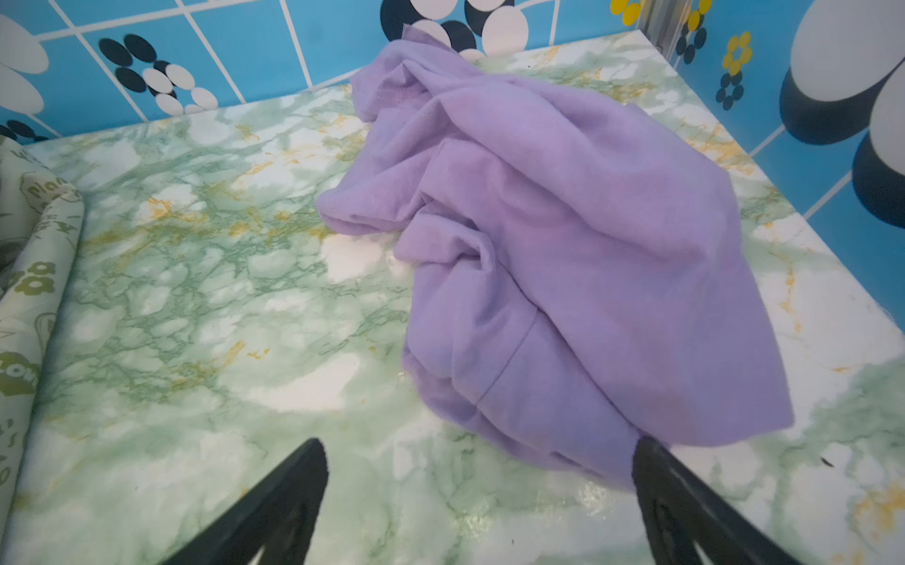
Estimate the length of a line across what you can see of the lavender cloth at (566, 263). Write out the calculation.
Actual size: about 16.0 cm
Endpoints: (502, 447), (622, 106)
Size in the image = sqrt((622 - 502)^2 + (447 - 106)^2) = 361 px
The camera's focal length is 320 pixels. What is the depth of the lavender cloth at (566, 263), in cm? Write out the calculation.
Distance = focal length * actual size / size in the image = 320 * 16.0 / 361 = 14.2 cm
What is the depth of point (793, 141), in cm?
26.1
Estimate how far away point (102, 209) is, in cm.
27.5
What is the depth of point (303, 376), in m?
0.184
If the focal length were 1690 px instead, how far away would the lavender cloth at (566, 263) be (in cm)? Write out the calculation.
Distance = focal length * actual size / size in the image = 1690 * 16.0 / 361 = 74.9 cm
